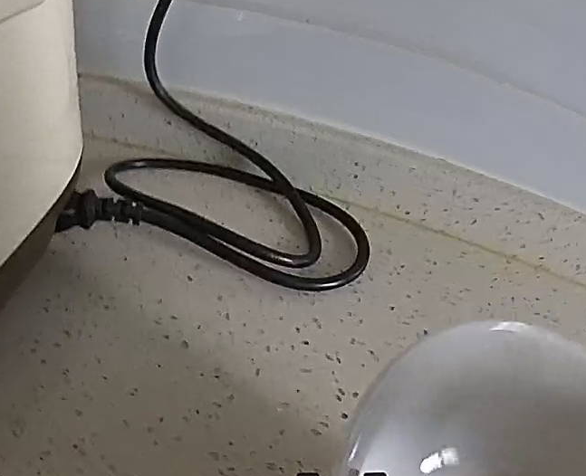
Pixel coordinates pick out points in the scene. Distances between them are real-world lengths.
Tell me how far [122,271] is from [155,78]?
11.9 centimetres

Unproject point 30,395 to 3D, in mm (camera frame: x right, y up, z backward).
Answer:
(-105, -58, -197)

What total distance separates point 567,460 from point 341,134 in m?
0.224

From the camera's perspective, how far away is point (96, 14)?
0.314 m

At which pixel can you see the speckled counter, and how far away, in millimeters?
[164, 444], 191 millimeters

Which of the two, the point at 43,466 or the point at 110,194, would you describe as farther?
the point at 110,194

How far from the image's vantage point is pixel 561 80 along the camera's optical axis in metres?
0.259

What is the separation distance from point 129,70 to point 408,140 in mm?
172

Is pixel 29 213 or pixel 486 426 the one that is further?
pixel 29 213

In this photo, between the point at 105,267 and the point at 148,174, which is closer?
the point at 105,267

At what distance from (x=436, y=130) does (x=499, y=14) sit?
75 millimetres

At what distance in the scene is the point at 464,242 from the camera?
314mm

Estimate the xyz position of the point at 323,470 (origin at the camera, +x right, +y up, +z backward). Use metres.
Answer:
(0.011, -0.085, -0.192)

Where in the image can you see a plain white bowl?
[490,444]

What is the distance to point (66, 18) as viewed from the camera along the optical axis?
20.4 cm

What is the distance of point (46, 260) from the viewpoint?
25.6cm

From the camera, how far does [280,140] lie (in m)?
0.318

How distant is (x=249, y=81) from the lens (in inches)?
12.38

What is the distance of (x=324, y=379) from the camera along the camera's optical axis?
0.739ft
